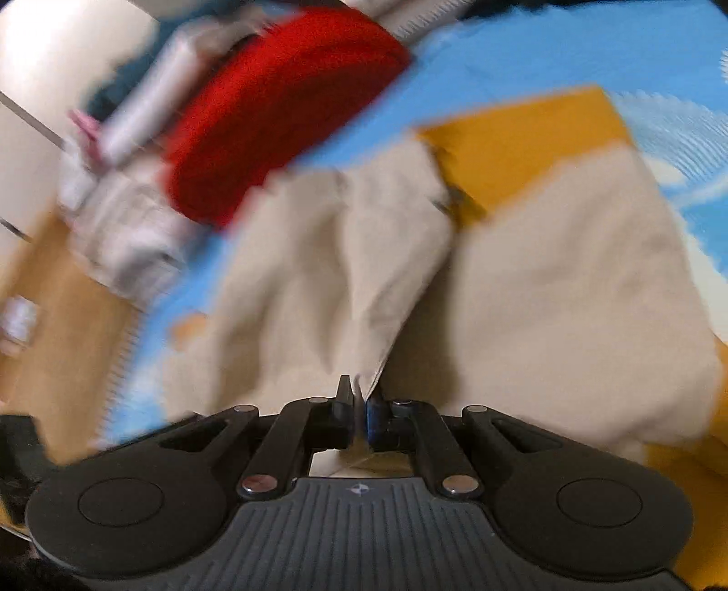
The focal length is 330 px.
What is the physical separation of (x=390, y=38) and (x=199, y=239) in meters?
0.630

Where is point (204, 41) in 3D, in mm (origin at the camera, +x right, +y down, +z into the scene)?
(-321, -544, 496)

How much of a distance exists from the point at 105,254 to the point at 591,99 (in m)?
1.229

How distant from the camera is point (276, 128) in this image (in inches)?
21.70

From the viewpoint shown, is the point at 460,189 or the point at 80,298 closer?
the point at 460,189

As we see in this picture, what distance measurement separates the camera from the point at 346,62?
1.487 ft

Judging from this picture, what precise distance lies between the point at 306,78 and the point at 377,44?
5.41 inches

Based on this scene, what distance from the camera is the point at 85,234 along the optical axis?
81.2 centimetres

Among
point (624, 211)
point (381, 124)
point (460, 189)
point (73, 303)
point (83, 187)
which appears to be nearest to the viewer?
point (624, 211)

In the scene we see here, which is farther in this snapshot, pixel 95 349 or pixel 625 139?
pixel 95 349

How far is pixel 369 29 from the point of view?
468mm

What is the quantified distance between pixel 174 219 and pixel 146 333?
438 mm

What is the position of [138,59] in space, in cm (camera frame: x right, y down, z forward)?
(-59.3, -65.6, 58.7)

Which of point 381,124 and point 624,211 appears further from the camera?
point 381,124

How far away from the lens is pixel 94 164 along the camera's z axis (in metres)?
0.702

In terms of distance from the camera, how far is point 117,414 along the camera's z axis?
82.1 centimetres

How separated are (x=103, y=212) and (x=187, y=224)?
1.074 feet

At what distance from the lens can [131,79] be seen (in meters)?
0.609

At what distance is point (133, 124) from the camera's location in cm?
63.0

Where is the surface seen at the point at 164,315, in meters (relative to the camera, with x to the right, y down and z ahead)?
(-0.553, 0.033, 0.857)

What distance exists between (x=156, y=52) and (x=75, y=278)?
0.835 meters

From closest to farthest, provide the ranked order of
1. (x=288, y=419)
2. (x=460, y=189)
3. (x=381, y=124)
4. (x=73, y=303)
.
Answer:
1. (x=288, y=419)
2. (x=460, y=189)
3. (x=381, y=124)
4. (x=73, y=303)

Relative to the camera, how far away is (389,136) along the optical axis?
0.433m
